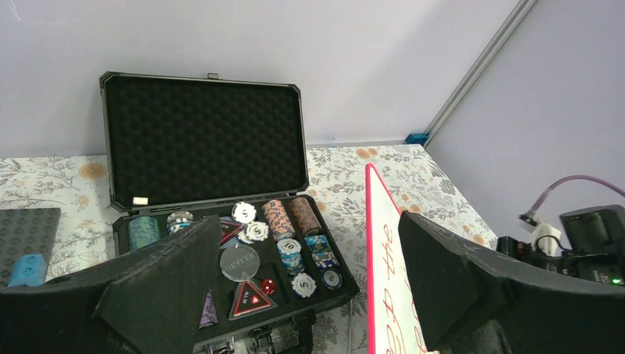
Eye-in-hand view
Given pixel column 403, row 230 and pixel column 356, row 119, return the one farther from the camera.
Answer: pixel column 356, row 119
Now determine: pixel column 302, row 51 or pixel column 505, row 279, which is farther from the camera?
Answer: pixel column 302, row 51
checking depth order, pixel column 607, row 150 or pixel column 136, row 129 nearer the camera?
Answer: pixel column 136, row 129
